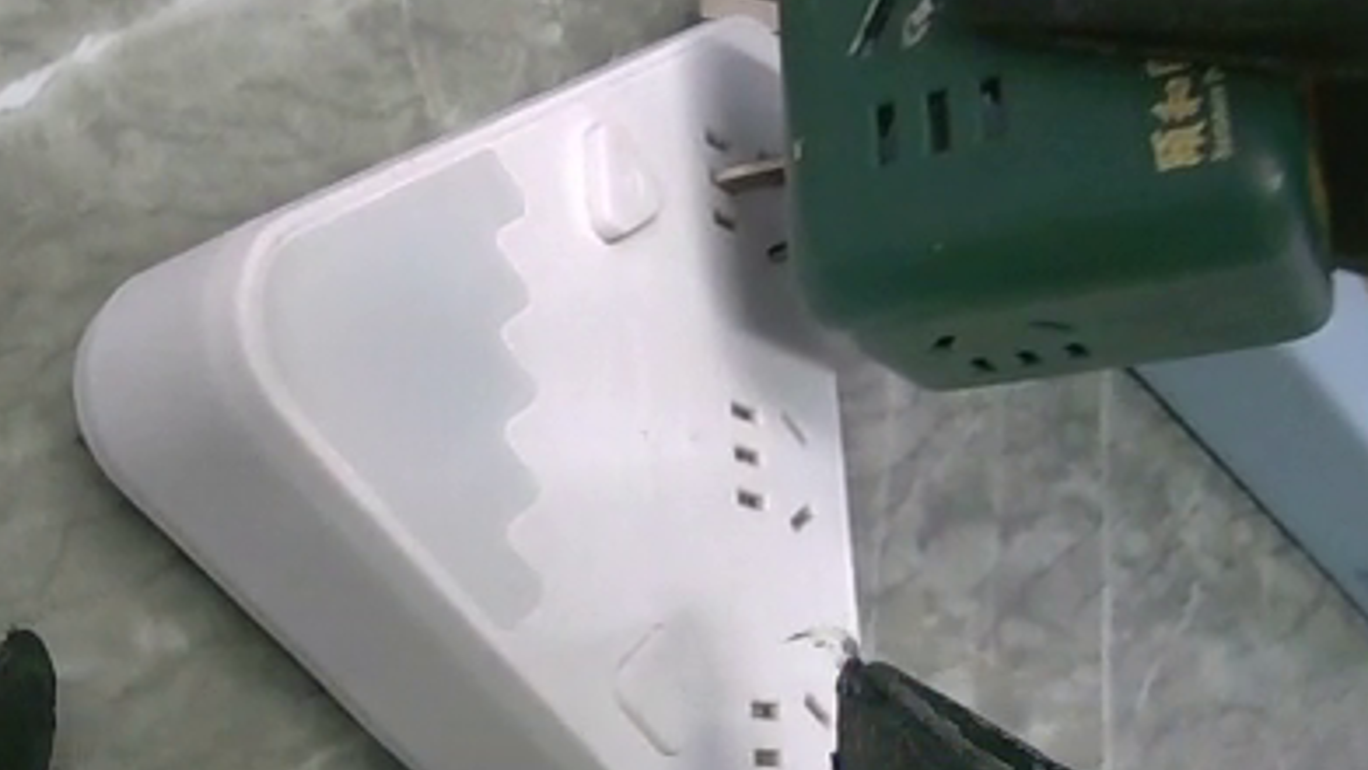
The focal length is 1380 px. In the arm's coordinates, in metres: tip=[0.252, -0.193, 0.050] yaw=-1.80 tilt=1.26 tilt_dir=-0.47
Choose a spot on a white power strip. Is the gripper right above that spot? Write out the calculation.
White power strip: pixel (428, 477)
Spot straight below the gripper: (394, 693)
Offset right in the picture ~ -0.006 m, ignoring height (the point only appears right of the landing spot because of the viewpoint)
Offset up in the picture ~ 0.020 m
Picture right, in the arm's axes = (cos(yaw), sin(yaw)) = (cos(-1.80), sin(-1.80)) = (-0.227, -0.974)
Picture up, in the arm's axes = (-sin(yaw), cos(yaw)) = (0.974, -0.227)
Move = offset right * picture right + offset up * picture up = -0.006 * (-0.227, -0.974) + 0.020 * (0.974, -0.227) = (0.021, 0.001) m
Target = tip + move = (0.252, -0.193) + (0.021, 0.001) = (0.273, -0.192) m
Distance to move = sqrt(0.021**2 + 0.001**2) = 0.021 m
Lined up (within 0.02 m)? 0.021 >= 0.02, so no
